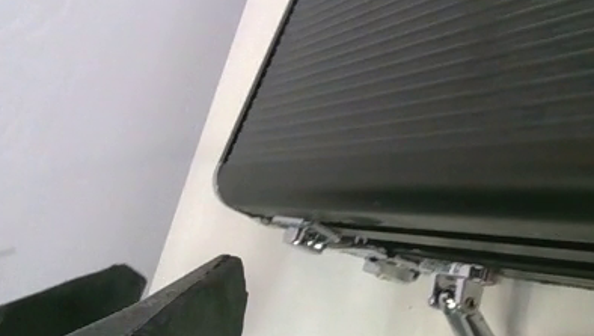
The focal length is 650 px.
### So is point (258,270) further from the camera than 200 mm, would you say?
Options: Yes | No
Yes

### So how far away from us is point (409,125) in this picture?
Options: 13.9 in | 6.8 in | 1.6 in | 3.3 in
6.8 in

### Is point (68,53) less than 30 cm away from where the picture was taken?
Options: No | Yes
No

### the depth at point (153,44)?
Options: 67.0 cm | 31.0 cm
67.0 cm

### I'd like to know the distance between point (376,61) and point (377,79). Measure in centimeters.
1.0 cm

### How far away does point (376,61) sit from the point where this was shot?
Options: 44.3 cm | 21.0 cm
21.0 cm

